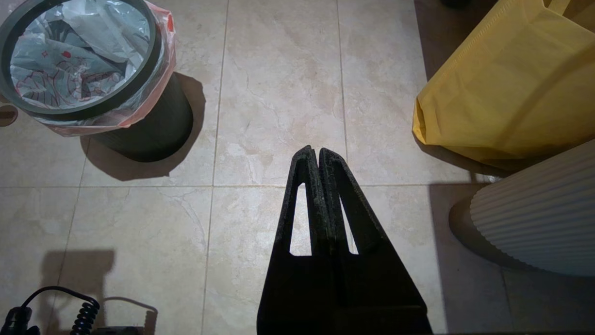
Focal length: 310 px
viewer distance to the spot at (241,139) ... 73 cm.
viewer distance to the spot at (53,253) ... 65 cm.
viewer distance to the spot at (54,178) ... 70 cm.
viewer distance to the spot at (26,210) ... 68 cm.
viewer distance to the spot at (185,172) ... 71 cm.
